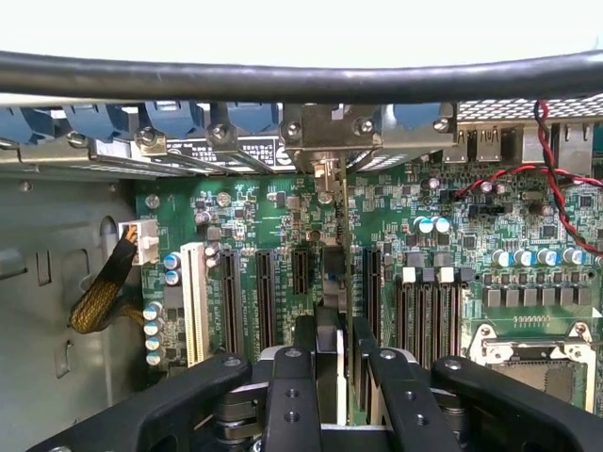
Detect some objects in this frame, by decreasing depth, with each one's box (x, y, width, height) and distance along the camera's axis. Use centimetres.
- black memory slot: [448, 285, 15, 70], 21.5 cm
- blue silver capacitor: [142, 301, 21, 20], 21.5 cm
- black expansion slot: [396, 276, 17, 74], 21.4 cm
- black expansion slot: [220, 250, 25, 104], 21.4 cm
- blue silver capacitor: [165, 269, 16, 17], 21.4 cm
- blue silver capacitor: [163, 252, 18, 18], 21.3 cm
- black expansion slot: [291, 250, 18, 45], 21.1 cm
- black expansion slot: [255, 250, 22, 100], 21.1 cm
- white expansion slot: [180, 243, 30, 124], 20.7 cm
- black expansion slot: [363, 249, 19, 96], 20.7 cm
- green motherboard: [137, 162, 466, 252], 20.6 cm
- white power connector: [119, 219, 40, 47], 20.4 cm
- blue plastic clip: [63, 105, 66, 37], 9.2 cm
- blue plastic clip: [0, 107, 55, 37], 9.1 cm
- blue plastic clip: [227, 103, 51, 32], 9.1 cm
- blue plastic clip: [145, 101, 59, 38], 9.1 cm

